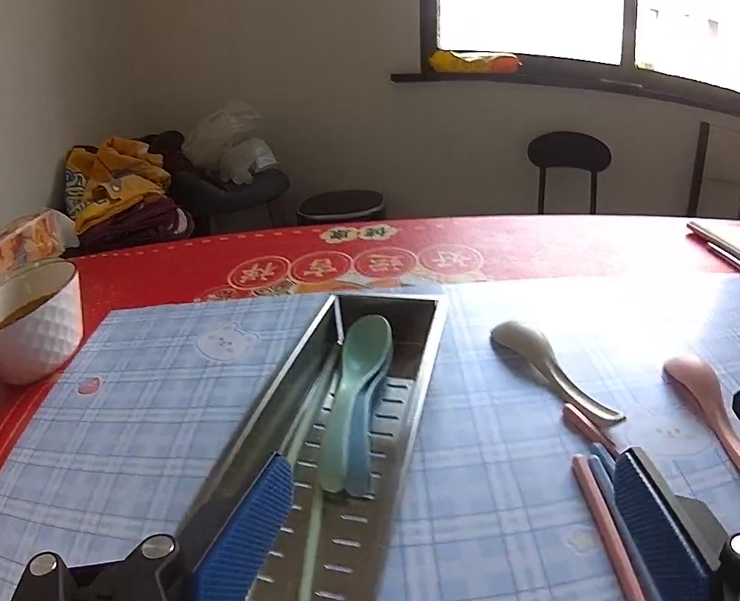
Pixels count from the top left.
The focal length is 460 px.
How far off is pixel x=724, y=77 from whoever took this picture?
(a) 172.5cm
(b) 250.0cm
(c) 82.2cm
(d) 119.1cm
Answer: (d)
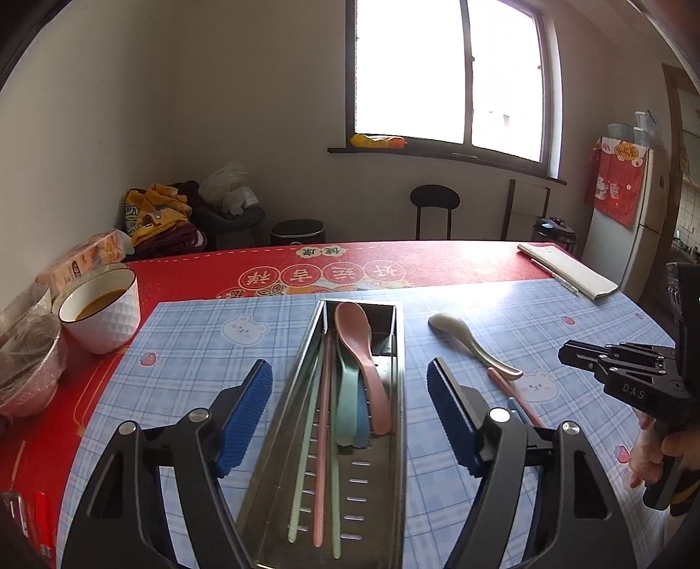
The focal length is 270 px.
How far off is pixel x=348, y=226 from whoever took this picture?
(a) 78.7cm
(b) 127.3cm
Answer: (b)
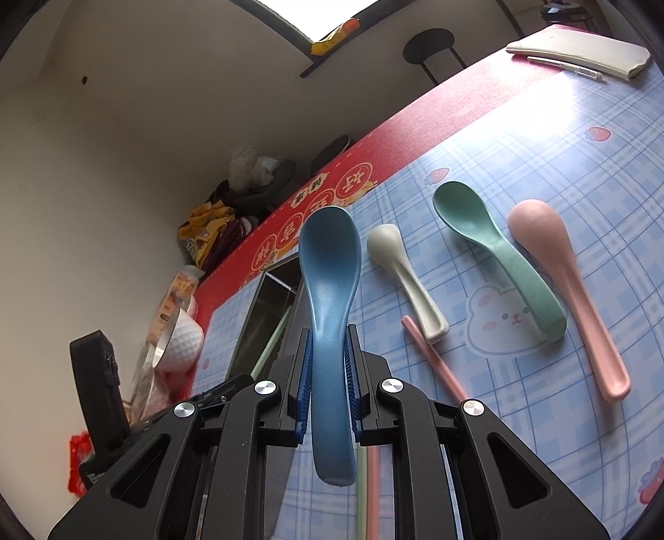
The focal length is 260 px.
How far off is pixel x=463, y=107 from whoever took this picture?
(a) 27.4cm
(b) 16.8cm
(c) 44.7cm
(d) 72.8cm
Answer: (a)
